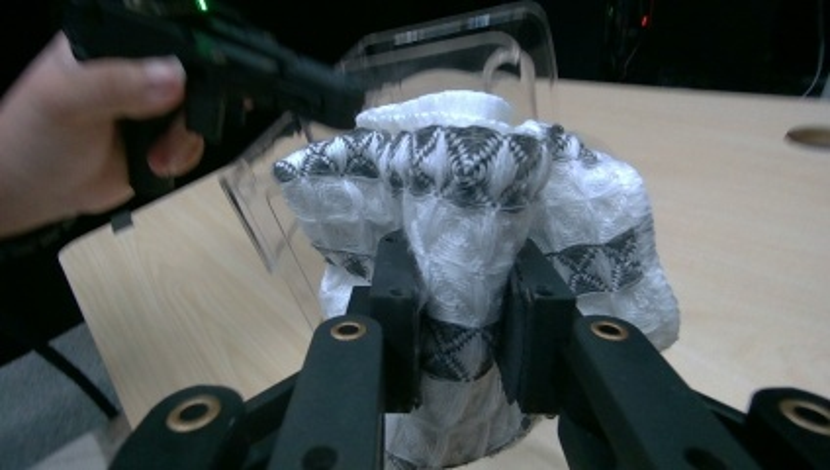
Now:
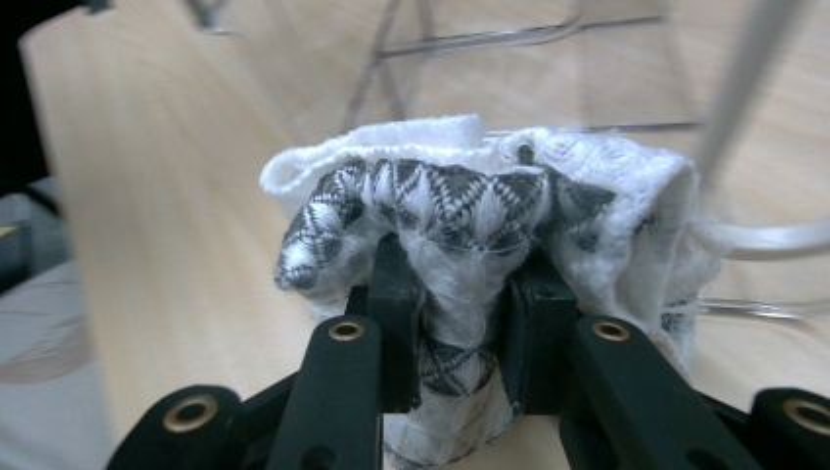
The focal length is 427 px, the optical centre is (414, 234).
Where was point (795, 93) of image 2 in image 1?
hidden
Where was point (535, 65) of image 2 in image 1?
hidden
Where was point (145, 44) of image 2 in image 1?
[164, 251]
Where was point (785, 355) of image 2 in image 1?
hidden
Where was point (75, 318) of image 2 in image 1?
out of view
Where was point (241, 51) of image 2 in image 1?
[242, 253]
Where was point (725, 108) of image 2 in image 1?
hidden
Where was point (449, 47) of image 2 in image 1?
hidden
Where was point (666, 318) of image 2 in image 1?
hidden
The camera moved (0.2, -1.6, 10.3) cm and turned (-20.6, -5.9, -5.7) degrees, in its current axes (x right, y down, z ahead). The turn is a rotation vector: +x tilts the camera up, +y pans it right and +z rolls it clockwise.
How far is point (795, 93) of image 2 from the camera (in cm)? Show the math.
Match in image 1: hidden, so can't triangulate
Depth by eye ≈ 16.9 cm
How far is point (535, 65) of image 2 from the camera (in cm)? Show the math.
Match in image 1: hidden, so can't triangulate
Depth by eye ≈ 20.9 cm
